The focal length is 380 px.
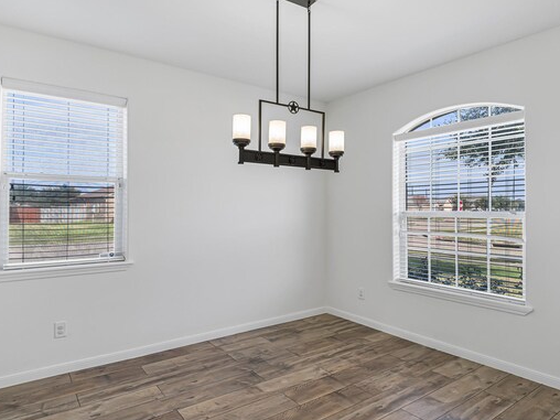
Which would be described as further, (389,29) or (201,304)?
(201,304)

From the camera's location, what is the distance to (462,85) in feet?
11.4

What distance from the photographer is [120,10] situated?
2573 mm

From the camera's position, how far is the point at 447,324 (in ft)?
12.0

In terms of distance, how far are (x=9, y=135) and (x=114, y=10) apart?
4.14ft

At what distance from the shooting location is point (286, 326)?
14.2 ft

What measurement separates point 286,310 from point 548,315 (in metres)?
2.53

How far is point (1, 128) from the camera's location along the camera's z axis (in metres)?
2.79

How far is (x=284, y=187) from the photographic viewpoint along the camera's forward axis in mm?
4487

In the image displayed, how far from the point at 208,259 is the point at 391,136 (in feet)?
7.68

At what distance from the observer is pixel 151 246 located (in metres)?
3.48

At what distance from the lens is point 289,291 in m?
4.54

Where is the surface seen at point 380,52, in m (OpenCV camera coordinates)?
(0.88, -1.39, 3.32)

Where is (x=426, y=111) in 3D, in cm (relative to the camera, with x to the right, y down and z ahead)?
(144, -97, 376)

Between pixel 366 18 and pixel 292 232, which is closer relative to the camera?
pixel 366 18

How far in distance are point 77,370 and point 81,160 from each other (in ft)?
5.73

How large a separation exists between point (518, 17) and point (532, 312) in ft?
7.33

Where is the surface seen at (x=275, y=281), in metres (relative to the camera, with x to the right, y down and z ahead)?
(-0.06, 0.83, 4.40)

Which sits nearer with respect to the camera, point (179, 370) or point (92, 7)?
point (92, 7)

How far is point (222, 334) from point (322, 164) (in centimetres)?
226

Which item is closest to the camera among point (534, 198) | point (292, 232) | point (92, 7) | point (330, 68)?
point (92, 7)

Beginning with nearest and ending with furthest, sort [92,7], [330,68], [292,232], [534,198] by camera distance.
[92,7], [534,198], [330,68], [292,232]

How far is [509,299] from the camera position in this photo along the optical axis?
128 inches
